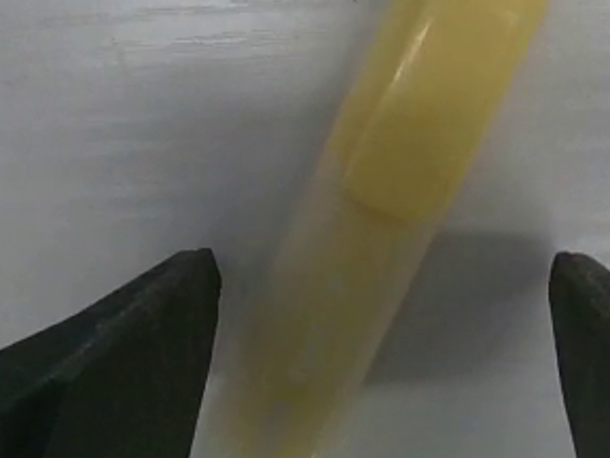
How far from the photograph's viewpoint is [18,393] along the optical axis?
0.294 ft

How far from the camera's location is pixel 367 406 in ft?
0.523

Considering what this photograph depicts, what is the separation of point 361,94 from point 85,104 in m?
0.047

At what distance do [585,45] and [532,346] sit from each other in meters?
0.057

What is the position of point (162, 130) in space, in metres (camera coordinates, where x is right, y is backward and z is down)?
(-0.024, -0.145, -0.017)

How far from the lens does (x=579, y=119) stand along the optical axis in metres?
0.140

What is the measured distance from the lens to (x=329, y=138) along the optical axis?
0.141 meters

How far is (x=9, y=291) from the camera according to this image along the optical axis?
0.512 ft

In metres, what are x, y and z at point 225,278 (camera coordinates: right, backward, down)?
(-0.014, -0.153, 0.009)

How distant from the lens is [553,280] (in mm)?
141

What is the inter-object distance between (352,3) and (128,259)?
6.0cm

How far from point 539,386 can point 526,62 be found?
6.2 centimetres

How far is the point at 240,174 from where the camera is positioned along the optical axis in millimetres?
146

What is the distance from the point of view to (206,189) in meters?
0.147

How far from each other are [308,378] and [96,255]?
4.3cm

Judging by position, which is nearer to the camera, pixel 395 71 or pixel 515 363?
pixel 395 71

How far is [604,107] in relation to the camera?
13.9 centimetres

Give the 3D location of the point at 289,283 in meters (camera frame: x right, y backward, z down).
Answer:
(-0.002, -0.147, 0.009)

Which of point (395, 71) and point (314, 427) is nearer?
point (395, 71)
